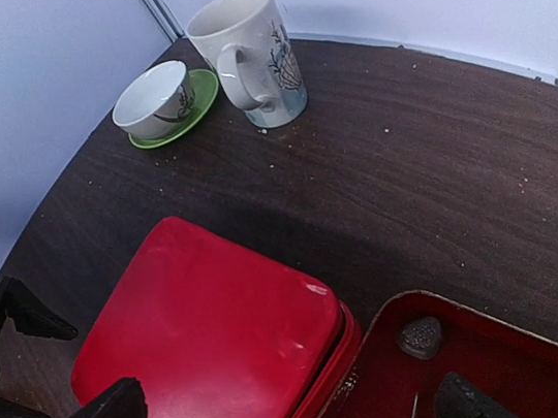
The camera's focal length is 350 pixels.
> Please tell me the depth of the dark red tray at pixel [557, 365] as seen from the camera.
(A) 25.7 cm (B) 11.7 cm (C) 17.3 cm (D) 7.9 cm
C
> Give the depth of the point at [539, 206] relative to the camera.
(A) 92.9 cm (B) 47.0 cm (C) 12.0 cm (D) 23.8 cm
D
> What's nearer the camera in this picture, the mug at pixel [252, 56] or the point at [207, 89]?
(A) the point at [207, 89] (B) the mug at pixel [252, 56]
B
> How far away does the point at [346, 1] sit from the point where this was shot?
(A) 56.8 cm (B) 40.5 cm
B
> Distance of the point at [63, 120] from the lens?
(A) 34.0 cm (B) 92.3 cm (C) 56.0 cm
C
